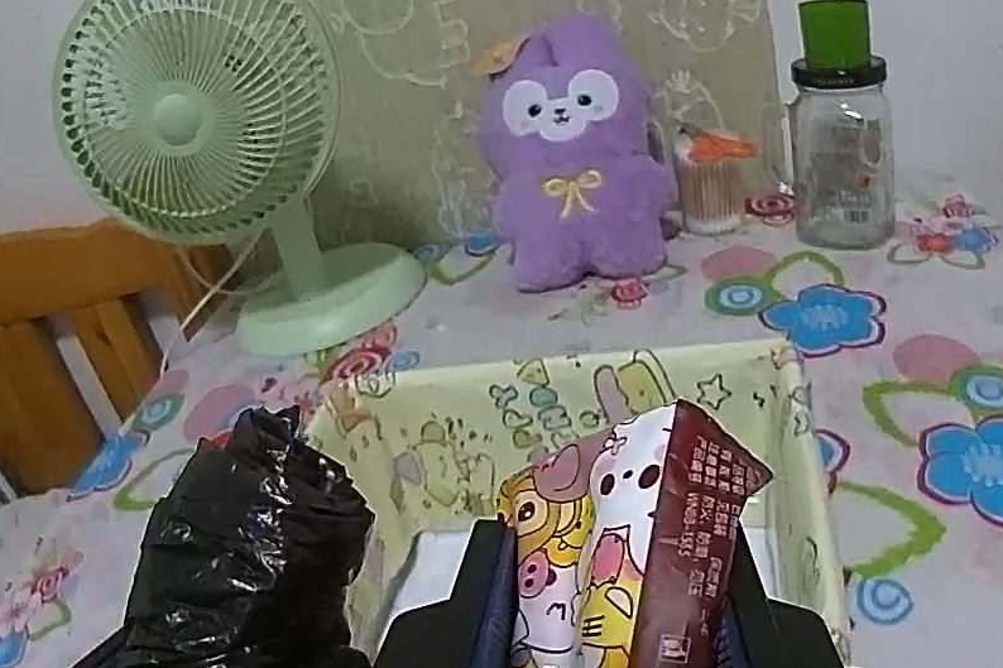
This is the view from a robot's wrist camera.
Would the black roll need a longer hook than the green desk fan to pull it in to the camera?
no
When handing tools across in bottom-to-top image order, which of the tissue pack or the green desk fan passes over first?
the tissue pack
If a radar at the camera scanned the scene, which of the tissue pack or the purple plush toy would give the shorter echo delay?
the tissue pack
Would the tissue pack need a longer hook than the purple plush toy to pull it in to the camera?
no
Would the green desk fan need a longer hook than the black roll to pull it in to the camera?
yes
If the robot collected items in top-down order as shown in the photo, which of the black roll or the purple plush toy would be collected earlier?
the purple plush toy
